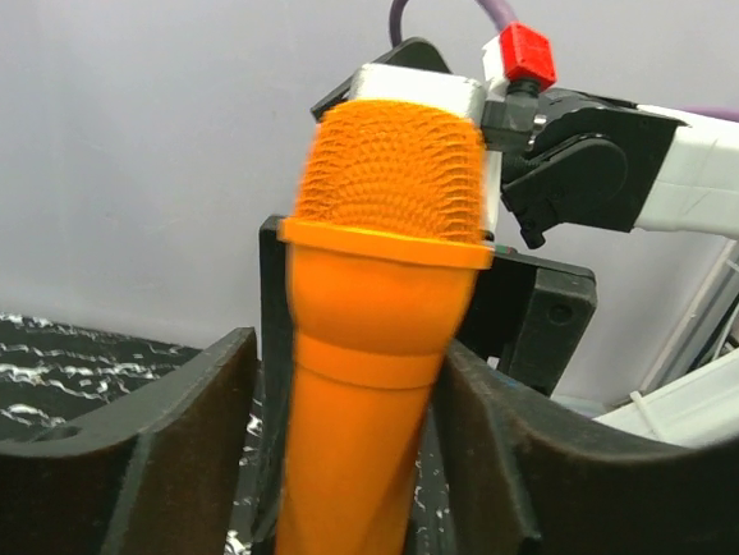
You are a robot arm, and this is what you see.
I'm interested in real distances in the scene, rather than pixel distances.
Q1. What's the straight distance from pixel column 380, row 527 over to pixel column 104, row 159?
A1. 22.3 inches

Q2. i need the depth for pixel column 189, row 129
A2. 21.3 inches

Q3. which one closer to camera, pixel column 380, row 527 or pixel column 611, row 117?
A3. pixel column 380, row 527

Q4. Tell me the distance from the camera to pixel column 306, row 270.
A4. 4.3 inches

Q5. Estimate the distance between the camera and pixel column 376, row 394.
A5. 4.4 inches

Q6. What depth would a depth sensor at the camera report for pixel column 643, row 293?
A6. 24.9 inches

